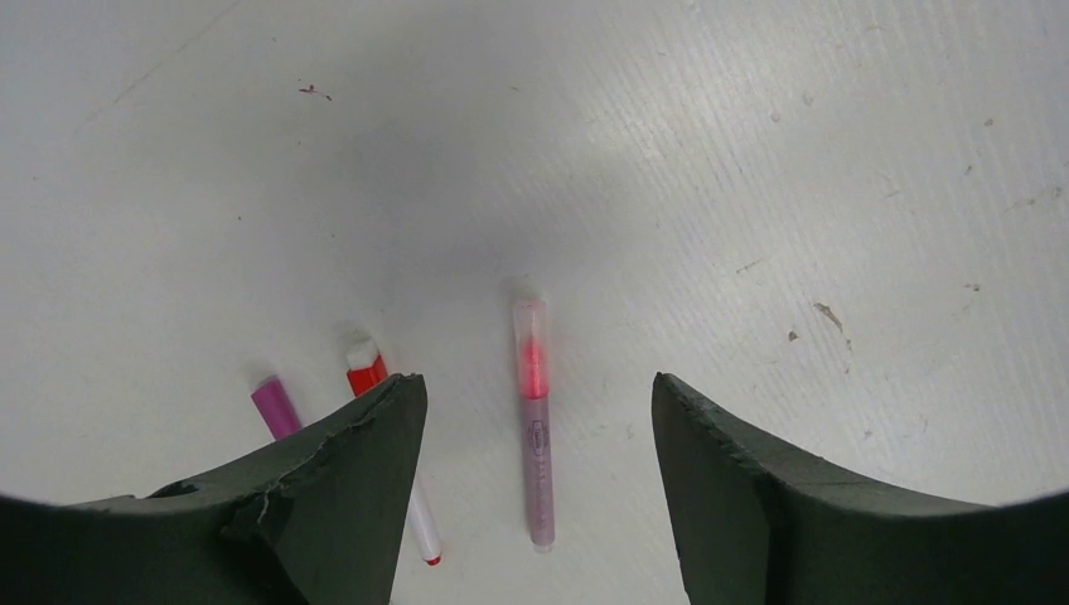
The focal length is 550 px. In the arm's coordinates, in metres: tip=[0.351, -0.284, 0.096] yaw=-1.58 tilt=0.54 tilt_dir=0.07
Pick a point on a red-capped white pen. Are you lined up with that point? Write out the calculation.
Red-capped white pen: at (367, 371)
Going straight down, the gripper lands at: (548, 293)
Offset right in the picture ≈ -0.071 m
Offset up in the picture ≈ -0.030 m
Picture right, in the arm's axes = (cos(yaw), sin(yaw)) = (cos(-1.58), sin(-1.58)) = (-0.009, -1.000)
Picture up, in the arm's axes = (-sin(yaw), cos(yaw)) = (1.000, -0.009)
Move = offset right · picture right + offset up · picture up = -0.071 · (-0.009, -1.000) + (-0.030) · (1.000, -0.009) = (-0.029, 0.071) m
Goal = tip + move = (0.351, -0.284) + (-0.029, 0.071) = (0.322, -0.213) m
Distance to move = √((-0.029)² + 0.071²) = 0.077 m
Lined up (within 0.02 m)? 0.077 ≥ 0.02, so no
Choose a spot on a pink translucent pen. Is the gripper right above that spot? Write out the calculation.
Pink translucent pen: at (537, 435)
Going straight down, the gripper lands at: (548, 293)
Offset right in the picture ≈ -0.004 m
Offset up in the picture ≈ -0.065 m
Picture right, in the arm's axes = (cos(yaw), sin(yaw)) = (cos(-1.58), sin(-1.58)) = (-0.009, -1.000)
Picture up, in the arm's axes = (-sin(yaw), cos(yaw)) = (1.000, -0.009)
Move = offset right · picture right + offset up · picture up = -0.004 · (-0.009, -1.000) + (-0.065) · (1.000, -0.009) = (-0.065, 0.005) m
Goal = tip + move = (0.351, -0.284) + (-0.065, 0.005) = (0.286, -0.279) m
Distance to move = √((-0.065)² + 0.005²) = 0.065 m
Lined up (within 0.02 m)? 0.065 ≥ 0.02, so no
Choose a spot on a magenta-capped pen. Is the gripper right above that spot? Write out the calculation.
Magenta-capped pen: at (275, 406)
Going straight down, the gripper lands at: (548, 293)
Offset right in the picture ≈ -0.113 m
Offset up in the picture ≈ -0.048 m
Picture right, in the arm's axes = (cos(yaw), sin(yaw)) = (cos(-1.58), sin(-1.58)) = (-0.009, -1.000)
Picture up, in the arm's axes = (-sin(yaw), cos(yaw)) = (1.000, -0.009)
Move = offset right · picture right + offset up · picture up = -0.113 · (-0.009, -1.000) + (-0.048) · (1.000, -0.009) = (-0.047, 0.113) m
Goal = tip + move = (0.351, -0.284) + (-0.047, 0.113) = (0.304, -0.171) m
Distance to move = √((-0.047)² + 0.113²) = 0.122 m
Lined up (within 0.02 m)? 0.122 ≥ 0.02, so no
